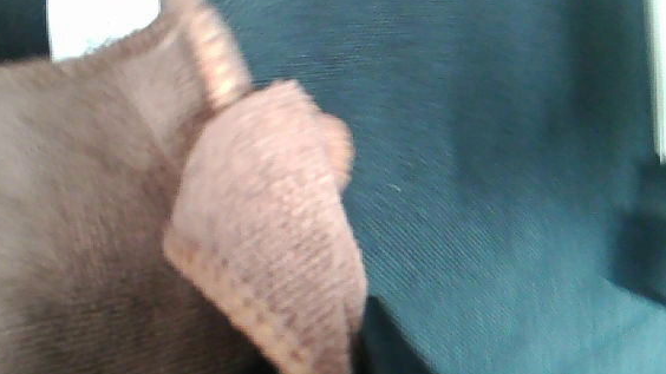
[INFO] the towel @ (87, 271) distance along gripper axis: 2 cm
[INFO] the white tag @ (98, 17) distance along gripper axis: 5 cm
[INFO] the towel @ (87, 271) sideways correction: left 6 cm
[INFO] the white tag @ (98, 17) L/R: left
